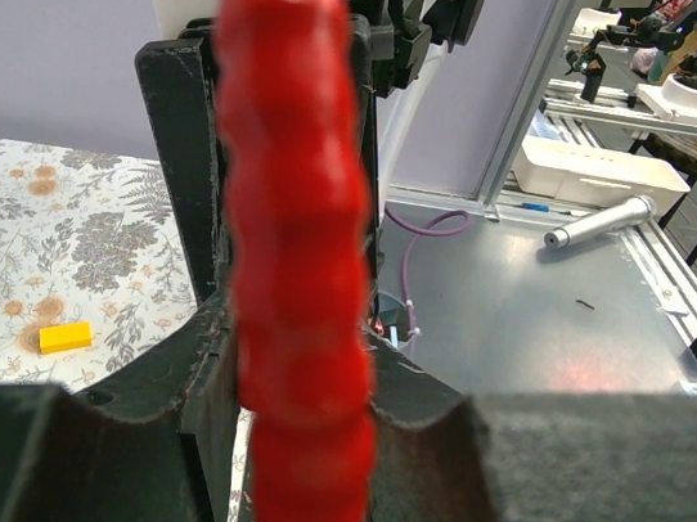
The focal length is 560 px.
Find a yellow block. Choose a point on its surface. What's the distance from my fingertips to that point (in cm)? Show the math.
Where the fingertips would meet: at (278, 296), depth ~ 14.9 cm
Yellow block: at (62, 337), depth ~ 57.3 cm
Forward = object depth - fingertip depth = 57.3 - 14.9 = 42.4 cm
Right of the fingertips ~ -23.1 cm
Down from the fingertips ~ 9.6 cm
Distance = sqrt(forward**2 + right**2 + down**2) = sqrt(42.4**2 + (-23.1)**2 + 9.6**2) = 49.2 cm
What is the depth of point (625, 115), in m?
1.212
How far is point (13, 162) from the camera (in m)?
0.824
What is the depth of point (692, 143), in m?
1.465
